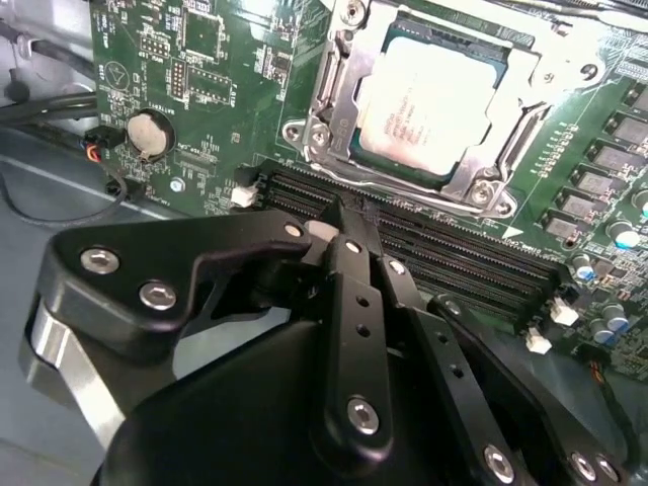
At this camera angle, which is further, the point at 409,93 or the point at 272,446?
the point at 409,93

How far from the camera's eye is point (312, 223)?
12.9 cm

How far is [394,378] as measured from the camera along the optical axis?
0.084m

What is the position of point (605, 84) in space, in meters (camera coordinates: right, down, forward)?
(0.096, -0.053, 0.134)

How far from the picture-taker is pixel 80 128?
0.216m

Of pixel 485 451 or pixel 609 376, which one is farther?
pixel 609 376

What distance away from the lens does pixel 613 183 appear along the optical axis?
0.150 meters

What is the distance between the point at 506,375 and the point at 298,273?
59mm

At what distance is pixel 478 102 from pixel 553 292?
0.288 feet

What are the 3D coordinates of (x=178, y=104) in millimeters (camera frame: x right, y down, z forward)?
(-64, -61, 179)

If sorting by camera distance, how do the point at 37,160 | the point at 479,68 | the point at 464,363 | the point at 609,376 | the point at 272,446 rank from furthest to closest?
1. the point at 37,160
2. the point at 609,376
3. the point at 479,68
4. the point at 464,363
5. the point at 272,446

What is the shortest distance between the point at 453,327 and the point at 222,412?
0.072 metres

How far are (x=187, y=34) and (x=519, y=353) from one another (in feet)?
0.678

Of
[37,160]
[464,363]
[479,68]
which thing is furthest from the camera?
[37,160]

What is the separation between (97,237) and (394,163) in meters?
0.119

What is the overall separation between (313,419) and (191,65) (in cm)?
15.5

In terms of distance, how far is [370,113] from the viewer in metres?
0.152

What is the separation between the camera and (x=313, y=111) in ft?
0.525

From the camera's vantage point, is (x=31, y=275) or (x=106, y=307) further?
(x=31, y=275)

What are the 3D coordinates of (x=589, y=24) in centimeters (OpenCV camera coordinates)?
(8.5, -6.9, 12.6)

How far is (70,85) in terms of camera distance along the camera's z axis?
206 mm

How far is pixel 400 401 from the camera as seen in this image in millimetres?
79

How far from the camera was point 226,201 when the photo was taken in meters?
0.201
